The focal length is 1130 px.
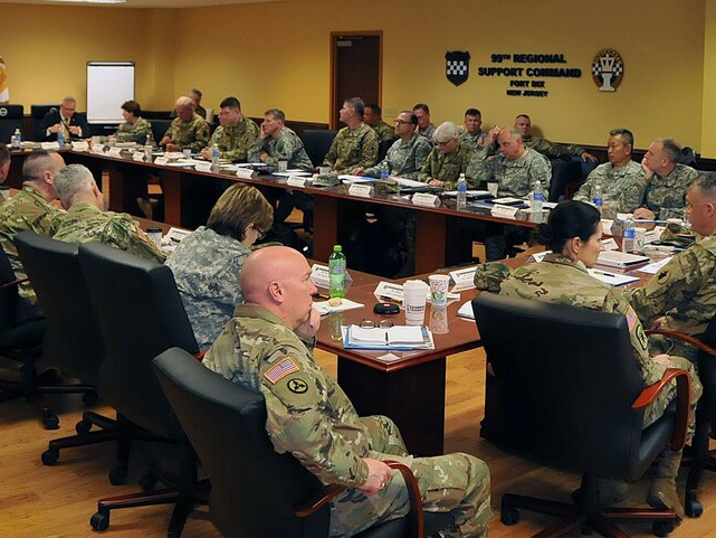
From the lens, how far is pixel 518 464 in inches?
177

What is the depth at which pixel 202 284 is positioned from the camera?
12.6 ft

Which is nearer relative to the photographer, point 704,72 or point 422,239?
point 422,239

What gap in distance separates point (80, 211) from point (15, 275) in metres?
0.54

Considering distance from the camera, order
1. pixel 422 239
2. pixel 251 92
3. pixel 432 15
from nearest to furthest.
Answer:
pixel 422 239 → pixel 432 15 → pixel 251 92

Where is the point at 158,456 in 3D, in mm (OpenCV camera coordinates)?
(-799, 750, 4532)

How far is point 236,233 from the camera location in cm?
392

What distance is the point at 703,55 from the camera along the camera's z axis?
9917 millimetres

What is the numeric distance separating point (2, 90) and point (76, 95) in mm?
1144

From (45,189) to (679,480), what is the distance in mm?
3066

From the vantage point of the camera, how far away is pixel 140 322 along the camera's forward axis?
3.61 metres

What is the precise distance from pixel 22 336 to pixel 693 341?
2.76 meters

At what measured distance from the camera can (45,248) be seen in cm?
400

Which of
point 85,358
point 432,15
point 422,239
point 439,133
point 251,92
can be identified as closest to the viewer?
point 85,358

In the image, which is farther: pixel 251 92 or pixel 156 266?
pixel 251 92

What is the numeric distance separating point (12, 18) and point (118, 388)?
13.0 m

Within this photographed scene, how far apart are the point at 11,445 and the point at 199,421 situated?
7.78 ft

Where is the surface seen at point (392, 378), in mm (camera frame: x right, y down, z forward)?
(114, 360, 3735)

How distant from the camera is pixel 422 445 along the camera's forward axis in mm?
3891

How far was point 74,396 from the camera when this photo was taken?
5390mm

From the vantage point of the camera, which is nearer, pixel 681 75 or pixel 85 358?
pixel 85 358

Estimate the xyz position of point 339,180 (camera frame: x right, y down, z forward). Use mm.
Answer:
(-143, -662, 8507)

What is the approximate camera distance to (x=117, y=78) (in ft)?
54.5
